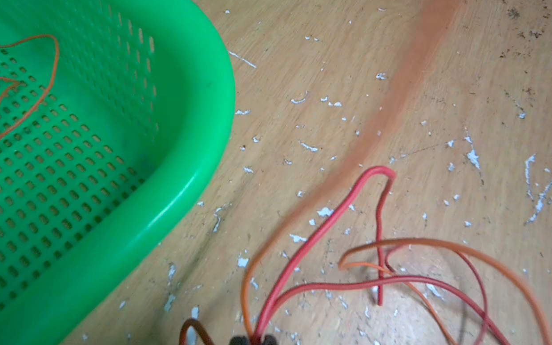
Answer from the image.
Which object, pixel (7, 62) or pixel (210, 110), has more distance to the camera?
Pixel (7, 62), I'd say.
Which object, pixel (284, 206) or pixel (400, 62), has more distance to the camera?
Pixel (400, 62), I'd say.
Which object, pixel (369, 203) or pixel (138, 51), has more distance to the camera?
Pixel (369, 203), I'd say.
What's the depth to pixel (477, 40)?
About 28.3 centimetres.
